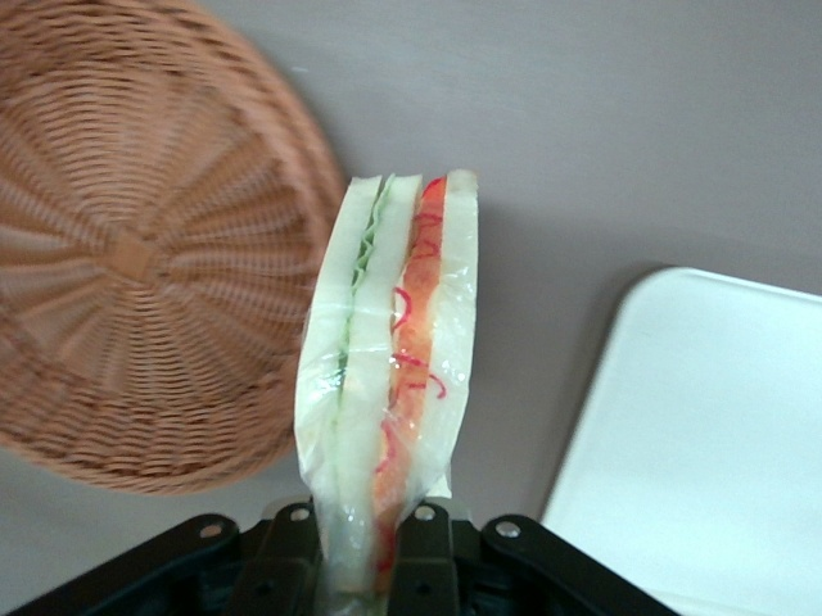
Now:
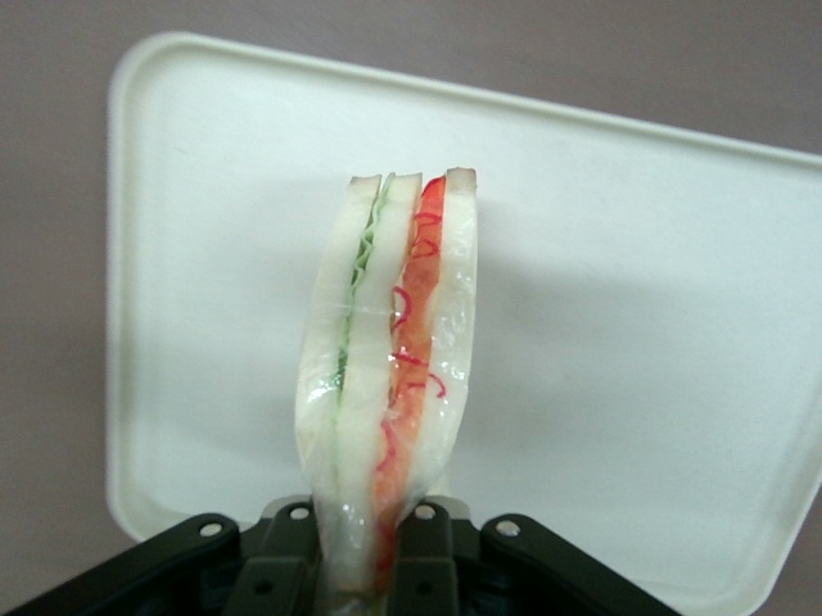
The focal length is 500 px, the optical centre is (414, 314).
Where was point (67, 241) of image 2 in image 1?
[536, 383]
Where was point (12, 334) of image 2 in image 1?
[474, 442]
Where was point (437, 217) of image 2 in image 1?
moved
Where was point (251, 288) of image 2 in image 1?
[669, 422]
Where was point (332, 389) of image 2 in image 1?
moved
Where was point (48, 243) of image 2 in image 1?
[521, 383]
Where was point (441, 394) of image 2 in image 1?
moved
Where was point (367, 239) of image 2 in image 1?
moved
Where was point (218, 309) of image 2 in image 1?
[639, 435]
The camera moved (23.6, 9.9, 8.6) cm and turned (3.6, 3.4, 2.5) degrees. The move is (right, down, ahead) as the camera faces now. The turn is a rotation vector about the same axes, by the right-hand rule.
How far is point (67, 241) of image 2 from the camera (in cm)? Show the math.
Match in image 1: (536, 383)
Lens distortion: small
With the camera's turn undone = (536, 383) rotated by (-3.6, -3.4, -2.5) degrees = (510, 409)
Parallax in x = 510 - 67 = 443 px
Pixels from centre = 510 - 414 = 96 px
Depth = (focal length · move right - pixels from centre · move ahead) / parallax = (500 · 23.6 - 96 · 8.6) / 443 = (11800 - 825.6) / 443 = 10974.4 / 443 = 24.8 cm
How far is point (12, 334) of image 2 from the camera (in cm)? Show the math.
Match in image 1: (474, 442)
Lens distortion: small
With the camera's turn undone = (474, 442) rotated by (-3.6, -3.4, -2.5) degrees = (451, 473)
Parallax in x = 451 - 12 = 439 px
Pixels from centre = 451 - 414 = 37 px
Depth = (focal length · move right - pixels from centre · move ahead) / parallax = (500 · 23.6 - 37 · 8.6) / 439 = (11800 - 318.2) / 439 = 11481.8 / 439 = 26.2 cm
